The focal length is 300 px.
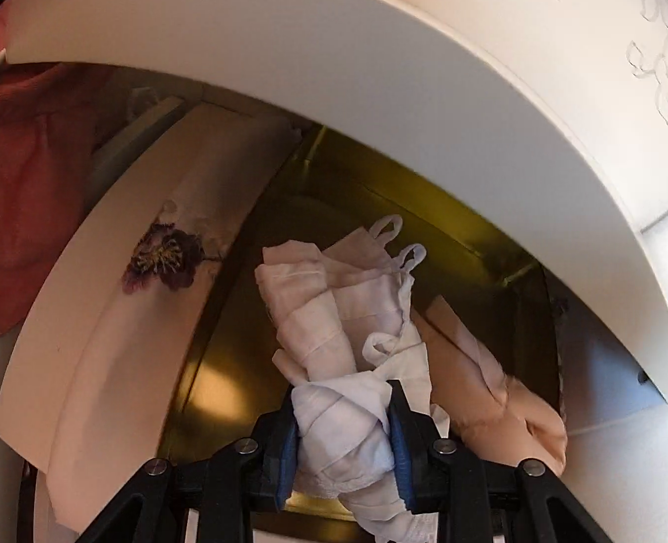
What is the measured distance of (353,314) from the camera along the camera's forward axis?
0.380 ft

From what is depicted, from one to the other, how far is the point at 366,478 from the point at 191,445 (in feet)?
0.367

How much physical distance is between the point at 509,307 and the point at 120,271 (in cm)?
38.8

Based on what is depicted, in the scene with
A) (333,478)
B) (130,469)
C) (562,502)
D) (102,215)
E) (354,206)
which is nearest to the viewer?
(562,502)

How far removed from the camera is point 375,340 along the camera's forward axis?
10.9 centimetres

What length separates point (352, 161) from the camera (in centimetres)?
28.6

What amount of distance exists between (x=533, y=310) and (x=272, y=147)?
13.04 inches

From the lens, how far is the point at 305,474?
8.9 cm

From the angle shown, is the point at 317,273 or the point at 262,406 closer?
the point at 317,273

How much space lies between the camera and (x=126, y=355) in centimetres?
14.4

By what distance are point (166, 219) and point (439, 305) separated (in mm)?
200

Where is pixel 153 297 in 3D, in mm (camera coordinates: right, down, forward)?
(-112, 14, 163)

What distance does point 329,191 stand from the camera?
281mm

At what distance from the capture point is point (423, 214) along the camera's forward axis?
31.4 cm

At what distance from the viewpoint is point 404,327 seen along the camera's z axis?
0.114 m

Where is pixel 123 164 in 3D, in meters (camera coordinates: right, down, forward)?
(-0.215, -0.114, 0.239)

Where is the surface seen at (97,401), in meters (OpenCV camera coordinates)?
(-0.143, 0.072, 0.126)

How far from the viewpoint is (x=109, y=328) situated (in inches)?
5.85

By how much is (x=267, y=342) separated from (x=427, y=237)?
0.203 m

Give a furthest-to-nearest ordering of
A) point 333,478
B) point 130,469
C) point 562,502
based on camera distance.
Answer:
1. point 130,469
2. point 333,478
3. point 562,502

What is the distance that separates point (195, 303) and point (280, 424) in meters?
0.121

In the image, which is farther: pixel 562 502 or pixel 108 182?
pixel 108 182

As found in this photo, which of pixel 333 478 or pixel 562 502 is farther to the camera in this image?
pixel 333 478
